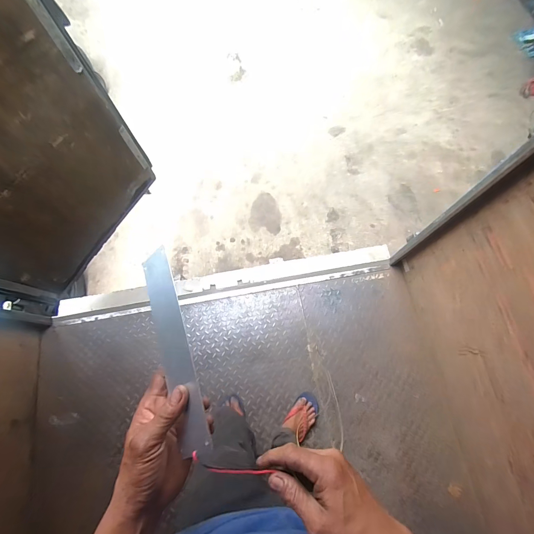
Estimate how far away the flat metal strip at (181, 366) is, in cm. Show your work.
Edges: (152, 253), (199, 455)
True size ≈ 24.6 cm
Apparent size = √((199 − 152)² + (455 − 253)²) = 207 px
Focal length ≈ 290 px
Depth = focal length × true size / apparent size = 290 × 24.6 / 207 = 34.5 cm
